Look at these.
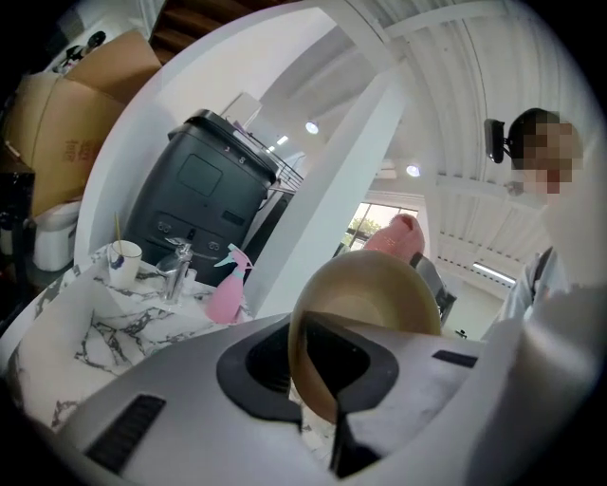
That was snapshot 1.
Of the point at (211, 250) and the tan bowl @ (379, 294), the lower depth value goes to the tan bowl @ (379, 294).
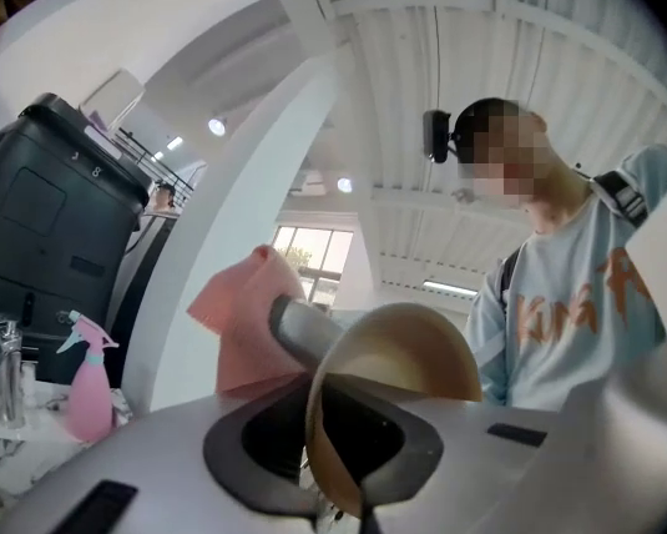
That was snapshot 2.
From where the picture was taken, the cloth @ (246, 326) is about 81 mm away.
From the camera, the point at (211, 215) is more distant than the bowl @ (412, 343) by 306 mm.
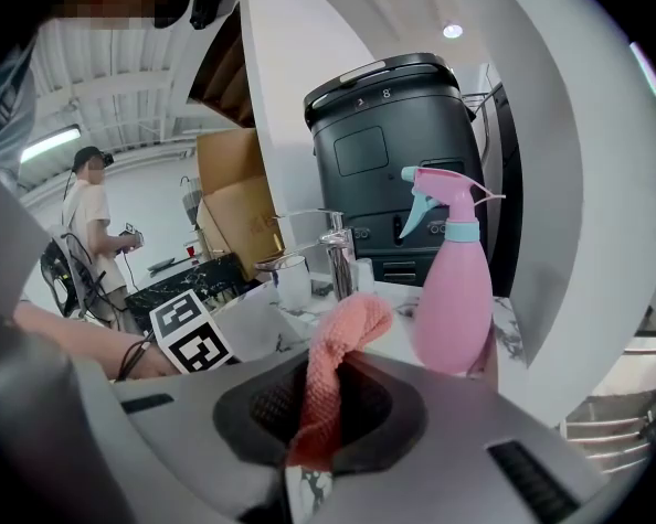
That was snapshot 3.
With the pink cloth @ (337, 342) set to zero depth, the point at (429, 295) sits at 72 mm.
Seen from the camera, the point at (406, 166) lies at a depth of 403 mm.
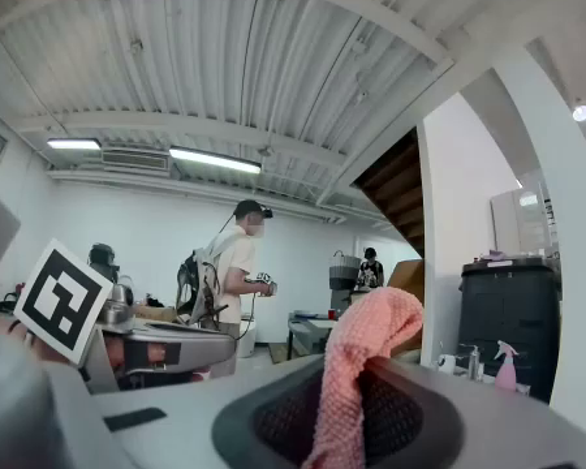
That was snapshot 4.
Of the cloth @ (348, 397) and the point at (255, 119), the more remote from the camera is the point at (255, 119).
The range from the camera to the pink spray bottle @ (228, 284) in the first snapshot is 346 mm.
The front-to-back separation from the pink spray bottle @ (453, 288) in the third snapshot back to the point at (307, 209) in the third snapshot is 649 mm.
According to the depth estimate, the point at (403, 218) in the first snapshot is 120 mm from the camera.
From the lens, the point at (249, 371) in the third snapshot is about 65 mm away.
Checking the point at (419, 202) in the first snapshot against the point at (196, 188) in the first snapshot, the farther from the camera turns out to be the point at (419, 202) in the first snapshot.
